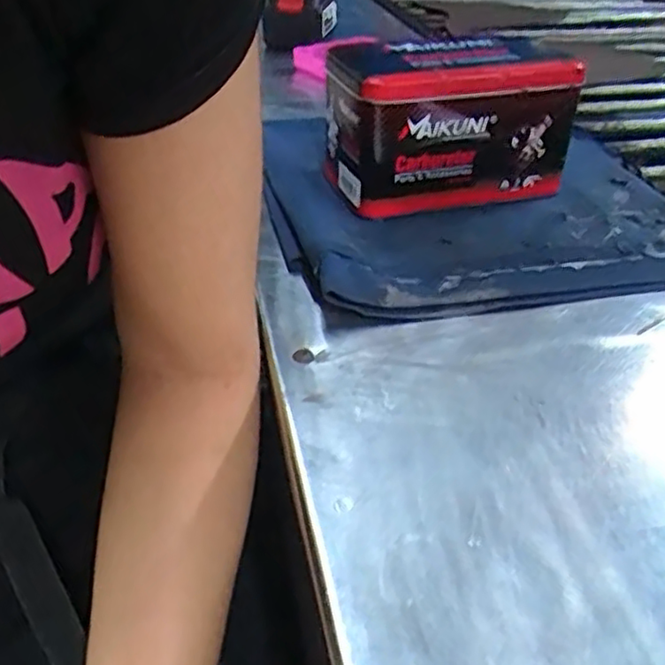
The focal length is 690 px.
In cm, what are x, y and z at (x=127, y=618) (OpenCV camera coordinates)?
(-9.2, 12.8, 30.9)

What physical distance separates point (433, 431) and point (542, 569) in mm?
78

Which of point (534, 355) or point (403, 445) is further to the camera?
point (534, 355)

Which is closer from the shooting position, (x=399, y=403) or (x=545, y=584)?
(x=545, y=584)

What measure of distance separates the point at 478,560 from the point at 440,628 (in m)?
0.034

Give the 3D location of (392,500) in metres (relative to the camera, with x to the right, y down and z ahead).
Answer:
(0.024, 0.069, 0.281)

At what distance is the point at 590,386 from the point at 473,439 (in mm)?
72

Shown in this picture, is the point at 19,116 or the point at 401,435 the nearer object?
the point at 19,116

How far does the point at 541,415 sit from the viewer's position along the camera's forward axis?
1.055 ft

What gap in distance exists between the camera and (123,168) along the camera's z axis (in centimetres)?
25.8

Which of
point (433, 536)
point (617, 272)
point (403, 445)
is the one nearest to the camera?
point (433, 536)

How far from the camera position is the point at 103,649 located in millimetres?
309

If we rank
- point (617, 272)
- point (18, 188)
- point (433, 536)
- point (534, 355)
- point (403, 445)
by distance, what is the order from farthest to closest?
point (617, 272)
point (534, 355)
point (403, 445)
point (433, 536)
point (18, 188)

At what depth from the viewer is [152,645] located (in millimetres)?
304

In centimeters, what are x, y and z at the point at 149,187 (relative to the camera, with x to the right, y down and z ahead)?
(-6.9, -5.5, 26.0)

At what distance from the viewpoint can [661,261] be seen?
433 millimetres

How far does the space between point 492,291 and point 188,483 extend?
20.7 cm

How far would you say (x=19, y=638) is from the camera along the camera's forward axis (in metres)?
0.381

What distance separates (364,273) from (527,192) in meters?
0.170

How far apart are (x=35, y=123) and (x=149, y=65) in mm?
51

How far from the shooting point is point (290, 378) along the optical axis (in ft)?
1.115

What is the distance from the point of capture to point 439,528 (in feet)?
0.881

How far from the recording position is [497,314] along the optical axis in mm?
390
